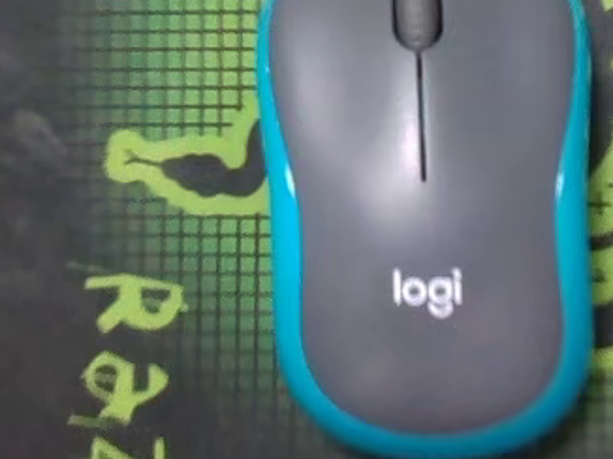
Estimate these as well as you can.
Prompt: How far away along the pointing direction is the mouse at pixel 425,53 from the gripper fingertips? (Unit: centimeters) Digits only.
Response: 7.3

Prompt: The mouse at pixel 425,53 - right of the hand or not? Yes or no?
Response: yes

